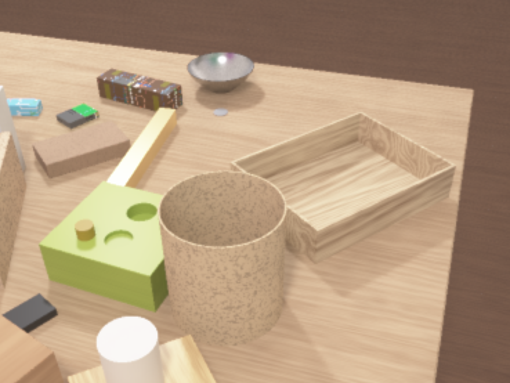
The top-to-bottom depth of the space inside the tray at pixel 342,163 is 4.5 cm.
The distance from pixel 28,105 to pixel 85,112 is 9.2 cm.
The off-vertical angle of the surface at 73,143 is 90 degrees.
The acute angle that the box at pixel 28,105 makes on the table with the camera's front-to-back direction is 86 degrees.
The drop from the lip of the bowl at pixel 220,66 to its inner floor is 3.7 cm.
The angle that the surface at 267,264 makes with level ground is 90 degrees.
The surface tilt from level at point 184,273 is 90 degrees.
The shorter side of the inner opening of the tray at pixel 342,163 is 16.6 cm.
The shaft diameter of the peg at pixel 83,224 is 2.1 cm.
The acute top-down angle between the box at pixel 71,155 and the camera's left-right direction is 32 degrees.
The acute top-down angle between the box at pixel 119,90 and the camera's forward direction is 62 degrees.
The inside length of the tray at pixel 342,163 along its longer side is 21.6 cm.
